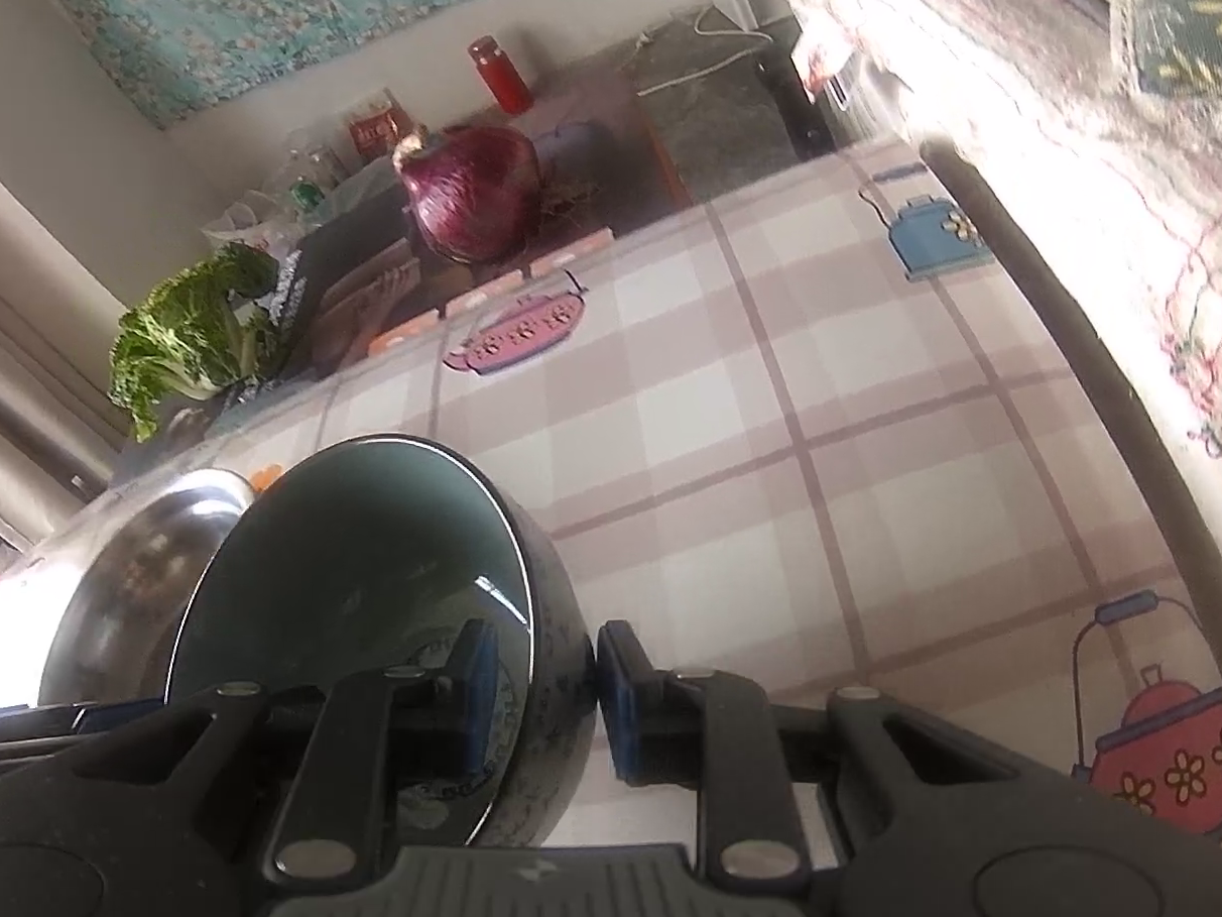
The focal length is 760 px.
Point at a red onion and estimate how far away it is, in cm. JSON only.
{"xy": [474, 186], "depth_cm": 43.7}
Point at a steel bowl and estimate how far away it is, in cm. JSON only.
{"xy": [126, 609], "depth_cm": 33.2}
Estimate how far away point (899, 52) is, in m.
0.262
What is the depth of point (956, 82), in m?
0.229
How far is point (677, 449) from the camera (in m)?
0.259
